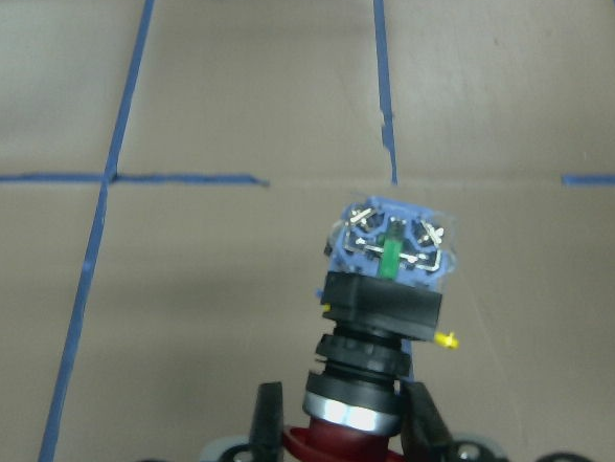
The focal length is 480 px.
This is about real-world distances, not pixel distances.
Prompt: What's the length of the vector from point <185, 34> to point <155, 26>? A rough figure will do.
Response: 3 cm

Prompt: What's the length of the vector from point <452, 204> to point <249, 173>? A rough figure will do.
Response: 17 cm

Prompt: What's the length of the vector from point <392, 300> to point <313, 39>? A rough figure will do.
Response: 40 cm

